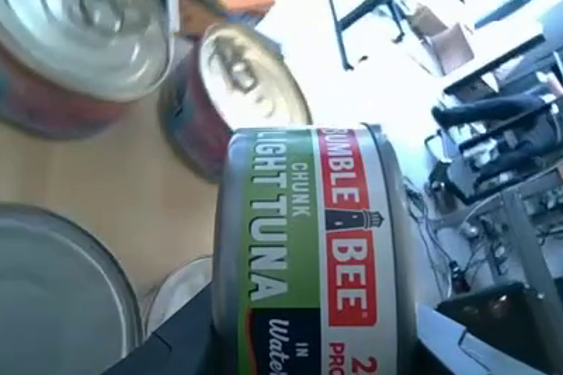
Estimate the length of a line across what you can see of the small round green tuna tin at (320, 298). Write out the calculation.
Real span ≈ 3.1 cm
Edges: (212, 298), (398, 298)
Apparent span = 398 − 212 = 186 px
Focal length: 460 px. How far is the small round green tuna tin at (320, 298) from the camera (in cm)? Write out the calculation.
Distance from the camera = focal length × real span ÷ apparent span = 460 × 3.1 ÷ 186 = 7.7 cm
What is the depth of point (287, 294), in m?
0.075
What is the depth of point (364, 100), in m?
3.040
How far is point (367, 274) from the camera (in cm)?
7.6
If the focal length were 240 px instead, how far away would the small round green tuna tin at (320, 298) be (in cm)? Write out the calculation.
Distance from the camera = focal length × real span ÷ apparent span = 240 × 3.1 ÷ 186 = 4.0 cm
